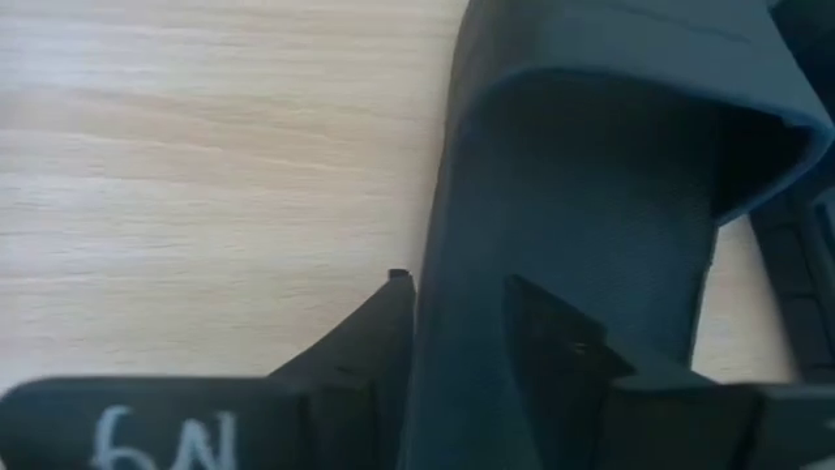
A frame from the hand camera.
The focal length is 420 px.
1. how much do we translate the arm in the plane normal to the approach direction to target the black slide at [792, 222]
116mm to the right, then 10mm up
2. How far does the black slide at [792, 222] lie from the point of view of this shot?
139mm
